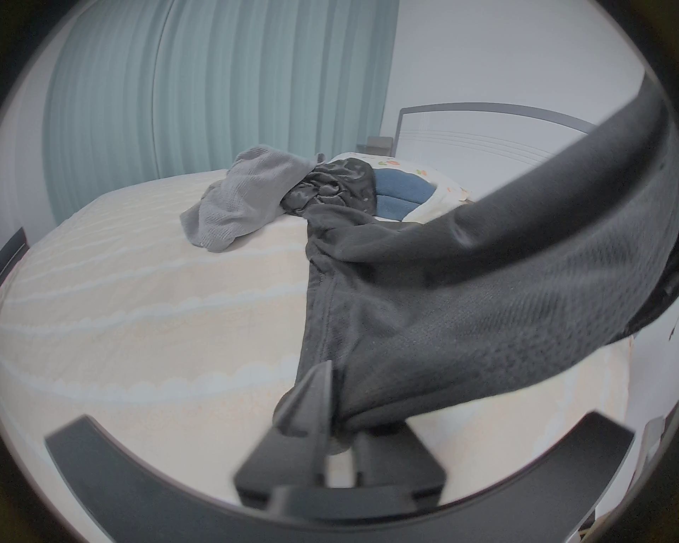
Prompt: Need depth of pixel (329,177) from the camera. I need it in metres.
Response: It's 0.301 m away.

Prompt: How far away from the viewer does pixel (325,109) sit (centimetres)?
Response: About 106.3 cm from the camera.

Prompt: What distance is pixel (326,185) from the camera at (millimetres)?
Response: Estimated at 306 mm.

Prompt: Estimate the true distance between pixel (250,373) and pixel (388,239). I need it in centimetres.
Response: It comes to 13.2 cm.

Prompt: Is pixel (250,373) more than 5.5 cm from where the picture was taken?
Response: Yep

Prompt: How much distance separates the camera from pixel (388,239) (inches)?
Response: 5.1 in or so.

